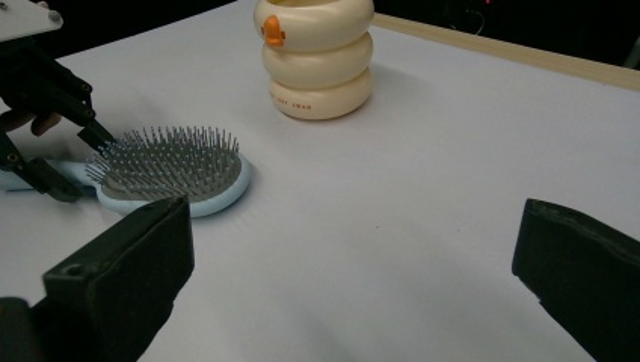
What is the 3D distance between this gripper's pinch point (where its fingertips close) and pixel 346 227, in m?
0.109

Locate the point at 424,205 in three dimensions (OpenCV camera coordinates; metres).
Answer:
(0.072, 0.017, 0.226)

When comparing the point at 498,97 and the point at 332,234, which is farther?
the point at 498,97

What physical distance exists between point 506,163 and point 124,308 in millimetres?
261

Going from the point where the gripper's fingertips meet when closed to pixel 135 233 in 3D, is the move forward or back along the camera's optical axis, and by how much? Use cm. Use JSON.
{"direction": "back", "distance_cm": 4.5}

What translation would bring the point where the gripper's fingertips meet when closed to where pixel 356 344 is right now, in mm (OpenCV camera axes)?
(10, 76, 52)

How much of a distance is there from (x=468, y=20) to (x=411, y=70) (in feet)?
4.565

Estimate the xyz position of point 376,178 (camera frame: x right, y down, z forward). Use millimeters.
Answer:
(43, -2, 249)

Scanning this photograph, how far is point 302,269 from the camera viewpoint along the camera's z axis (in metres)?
0.200

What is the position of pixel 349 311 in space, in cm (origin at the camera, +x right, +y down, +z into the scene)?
(1.6, 7.1, 17.7)

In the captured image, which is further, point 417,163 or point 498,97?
point 498,97

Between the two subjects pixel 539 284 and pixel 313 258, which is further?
pixel 313 258

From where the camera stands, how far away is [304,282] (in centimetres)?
19.3

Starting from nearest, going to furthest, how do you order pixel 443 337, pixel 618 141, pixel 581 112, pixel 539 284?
pixel 539 284 < pixel 443 337 < pixel 618 141 < pixel 581 112

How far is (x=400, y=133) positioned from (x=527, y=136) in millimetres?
102

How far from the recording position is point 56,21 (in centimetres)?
23.0

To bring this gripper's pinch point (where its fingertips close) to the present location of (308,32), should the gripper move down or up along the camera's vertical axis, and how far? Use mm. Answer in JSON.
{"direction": "up", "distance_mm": 120}

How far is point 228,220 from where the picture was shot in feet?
0.766

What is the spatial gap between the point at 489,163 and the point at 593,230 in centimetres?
19.5

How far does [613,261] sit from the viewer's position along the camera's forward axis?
0.064 metres

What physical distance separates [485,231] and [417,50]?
27.8 cm

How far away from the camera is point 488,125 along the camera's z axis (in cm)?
28.3

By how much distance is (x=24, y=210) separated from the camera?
10.33 inches

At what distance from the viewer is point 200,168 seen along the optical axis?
236 mm

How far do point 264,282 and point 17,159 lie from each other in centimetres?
19.7

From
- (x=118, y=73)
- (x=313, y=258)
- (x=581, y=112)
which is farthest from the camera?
(x=118, y=73)

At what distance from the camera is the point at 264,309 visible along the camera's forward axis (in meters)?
0.183
